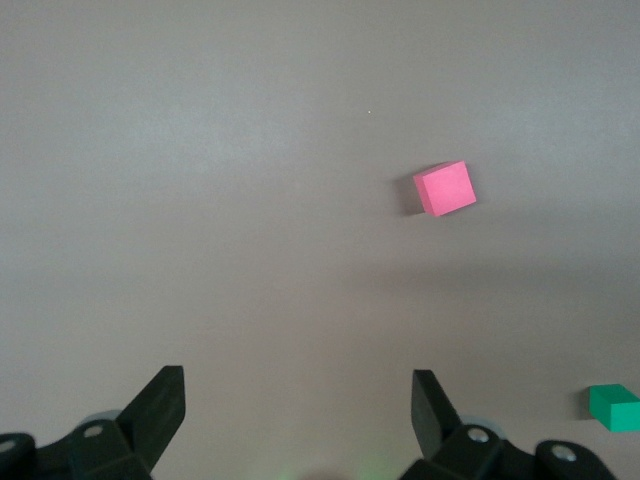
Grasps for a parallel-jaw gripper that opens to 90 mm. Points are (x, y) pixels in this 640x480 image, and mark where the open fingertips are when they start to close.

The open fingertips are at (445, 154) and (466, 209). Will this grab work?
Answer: Yes

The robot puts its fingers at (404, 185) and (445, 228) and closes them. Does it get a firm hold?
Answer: No

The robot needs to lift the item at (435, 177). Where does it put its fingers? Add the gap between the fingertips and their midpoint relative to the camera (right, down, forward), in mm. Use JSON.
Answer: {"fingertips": [[412, 197], [473, 180]], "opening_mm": 90, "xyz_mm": [171, -79, 552]}

